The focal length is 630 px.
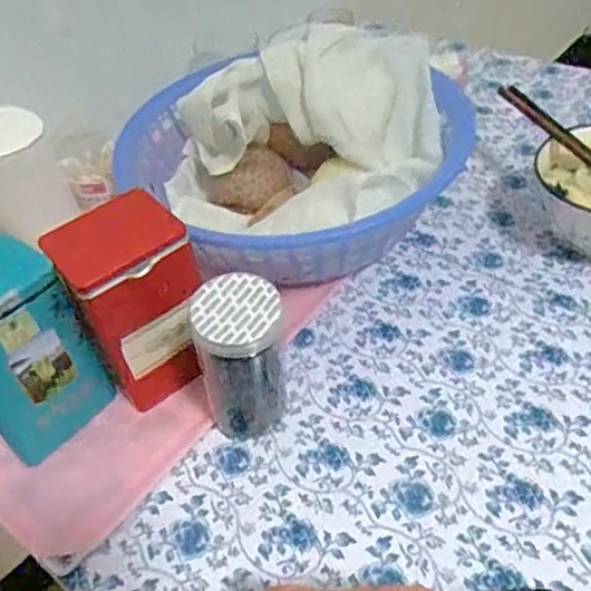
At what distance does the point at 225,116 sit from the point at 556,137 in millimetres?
305

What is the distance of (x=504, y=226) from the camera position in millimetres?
605

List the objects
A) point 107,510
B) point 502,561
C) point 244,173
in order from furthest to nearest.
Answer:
point 244,173, point 107,510, point 502,561

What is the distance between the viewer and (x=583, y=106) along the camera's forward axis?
2.451 feet

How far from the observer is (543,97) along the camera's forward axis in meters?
0.77

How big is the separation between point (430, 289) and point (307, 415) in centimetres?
16.4

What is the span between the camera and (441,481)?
427mm

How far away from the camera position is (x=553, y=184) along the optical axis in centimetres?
54.5

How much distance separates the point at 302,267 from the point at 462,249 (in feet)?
0.56

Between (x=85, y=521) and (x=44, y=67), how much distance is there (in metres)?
0.44

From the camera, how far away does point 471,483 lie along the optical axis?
424mm

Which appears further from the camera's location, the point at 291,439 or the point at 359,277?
the point at 359,277

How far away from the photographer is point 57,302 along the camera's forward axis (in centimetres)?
41.2

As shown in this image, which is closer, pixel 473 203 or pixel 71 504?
pixel 71 504

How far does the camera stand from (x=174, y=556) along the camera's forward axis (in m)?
0.41

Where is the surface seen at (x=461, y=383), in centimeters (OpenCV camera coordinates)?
(12.7, 6.7, 48.2)

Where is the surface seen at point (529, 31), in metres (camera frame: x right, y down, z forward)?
(0.541, -0.610, 1.457)

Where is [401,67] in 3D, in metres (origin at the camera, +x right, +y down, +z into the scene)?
(0.103, -0.221, 0.611)

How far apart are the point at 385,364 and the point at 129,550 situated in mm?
230

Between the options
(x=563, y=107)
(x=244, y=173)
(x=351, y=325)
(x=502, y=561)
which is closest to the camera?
(x=502, y=561)

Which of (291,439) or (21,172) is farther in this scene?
(21,172)

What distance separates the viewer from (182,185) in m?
0.62

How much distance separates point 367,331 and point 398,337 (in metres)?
0.03
